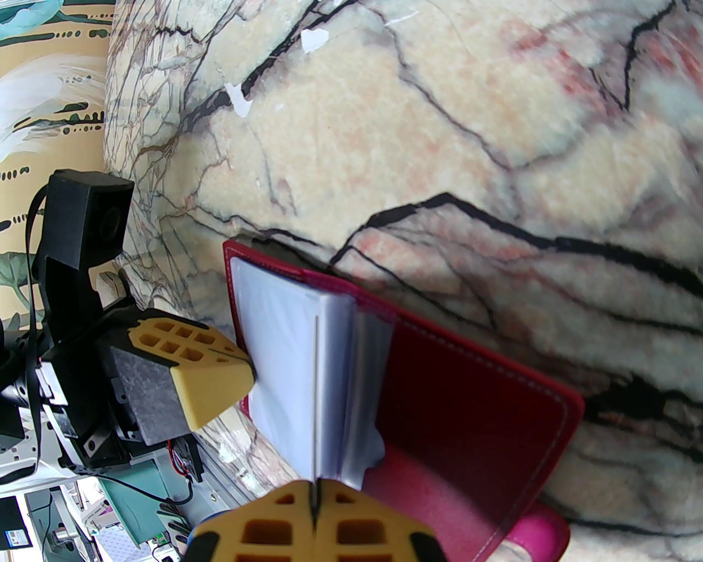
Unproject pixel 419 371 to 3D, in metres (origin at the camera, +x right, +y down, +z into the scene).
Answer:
(0.029, 0.025, 0.100)

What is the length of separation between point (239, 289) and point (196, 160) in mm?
92

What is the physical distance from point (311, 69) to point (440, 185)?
6.6 cm

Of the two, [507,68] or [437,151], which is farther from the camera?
[437,151]

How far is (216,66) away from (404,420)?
189 mm

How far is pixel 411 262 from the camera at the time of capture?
101 mm

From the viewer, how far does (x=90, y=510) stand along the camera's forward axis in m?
0.914

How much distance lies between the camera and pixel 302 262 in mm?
140

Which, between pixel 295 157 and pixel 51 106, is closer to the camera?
pixel 295 157

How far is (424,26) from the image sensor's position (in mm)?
78

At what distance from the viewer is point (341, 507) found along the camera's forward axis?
70mm

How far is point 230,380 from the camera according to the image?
0.162 metres

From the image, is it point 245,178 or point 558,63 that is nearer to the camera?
point 558,63

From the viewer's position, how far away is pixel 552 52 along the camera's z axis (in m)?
0.055

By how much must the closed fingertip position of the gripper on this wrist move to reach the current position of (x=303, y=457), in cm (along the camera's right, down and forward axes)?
(-0.8, 2.7, 5.8)

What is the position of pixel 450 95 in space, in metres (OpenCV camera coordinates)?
(0.034, -0.047, 0.079)

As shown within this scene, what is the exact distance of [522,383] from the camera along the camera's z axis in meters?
0.073

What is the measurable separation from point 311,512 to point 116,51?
589 millimetres

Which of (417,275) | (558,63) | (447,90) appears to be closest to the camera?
(558,63)

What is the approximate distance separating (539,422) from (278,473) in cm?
17.0

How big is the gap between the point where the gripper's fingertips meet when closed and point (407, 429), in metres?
0.031

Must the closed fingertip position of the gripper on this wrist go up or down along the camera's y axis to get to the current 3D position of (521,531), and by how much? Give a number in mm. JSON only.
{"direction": "down", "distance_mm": 23}

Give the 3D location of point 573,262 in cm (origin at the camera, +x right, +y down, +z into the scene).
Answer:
(5.6, -0.5, 6.5)

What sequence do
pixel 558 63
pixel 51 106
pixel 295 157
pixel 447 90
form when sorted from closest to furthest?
pixel 558 63
pixel 447 90
pixel 295 157
pixel 51 106

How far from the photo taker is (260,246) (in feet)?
0.529

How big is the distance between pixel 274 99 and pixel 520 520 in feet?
0.560

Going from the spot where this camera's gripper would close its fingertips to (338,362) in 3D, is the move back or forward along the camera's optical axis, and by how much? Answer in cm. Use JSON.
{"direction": "forward", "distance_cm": 3.2}
